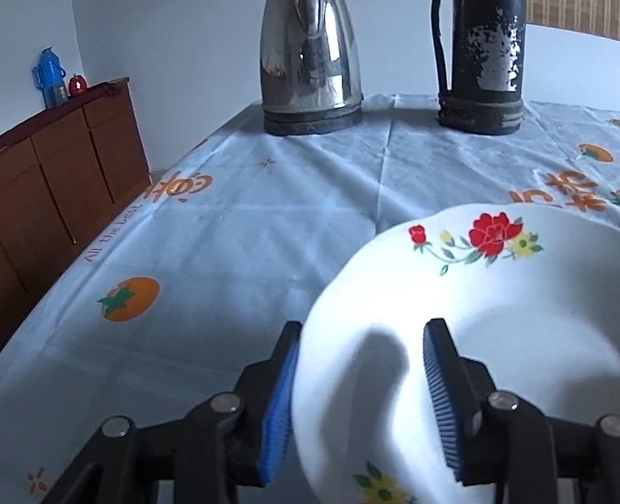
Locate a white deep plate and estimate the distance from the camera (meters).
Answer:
(533,306), 0.146 meters

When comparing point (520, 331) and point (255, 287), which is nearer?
point (520, 331)

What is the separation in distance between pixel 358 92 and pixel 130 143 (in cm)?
208.1

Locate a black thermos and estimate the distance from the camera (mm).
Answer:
(480, 28), 394 mm

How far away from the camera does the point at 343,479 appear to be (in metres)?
0.09

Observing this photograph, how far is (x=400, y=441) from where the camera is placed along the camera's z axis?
11.1 cm

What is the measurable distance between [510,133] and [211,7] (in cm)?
179.5

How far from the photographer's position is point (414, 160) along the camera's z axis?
41.9 centimetres

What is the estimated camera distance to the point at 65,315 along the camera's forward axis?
0.27 meters

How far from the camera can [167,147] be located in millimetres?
2241

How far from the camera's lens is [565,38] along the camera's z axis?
1.25 meters

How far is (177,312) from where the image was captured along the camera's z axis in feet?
0.86

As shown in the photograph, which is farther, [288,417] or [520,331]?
[520,331]

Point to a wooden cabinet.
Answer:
[8, 214]

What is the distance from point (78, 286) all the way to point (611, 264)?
393mm

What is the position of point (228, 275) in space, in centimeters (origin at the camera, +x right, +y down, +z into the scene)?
(-6.4, 1.9, 29.2)

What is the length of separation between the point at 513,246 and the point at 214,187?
0.35 m

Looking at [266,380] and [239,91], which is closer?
[266,380]

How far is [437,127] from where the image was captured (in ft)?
1.67

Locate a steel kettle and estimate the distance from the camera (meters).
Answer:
[311, 58], 0.484 meters

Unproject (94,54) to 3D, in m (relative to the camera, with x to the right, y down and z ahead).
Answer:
(-1.489, -1.256, 1.961)
